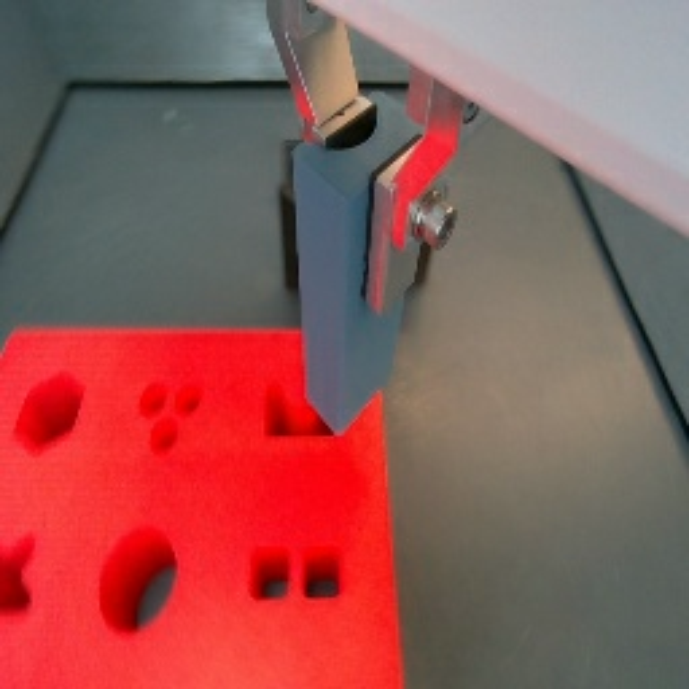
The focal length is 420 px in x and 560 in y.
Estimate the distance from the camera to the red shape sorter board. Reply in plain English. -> The depth is 8.4 inches.
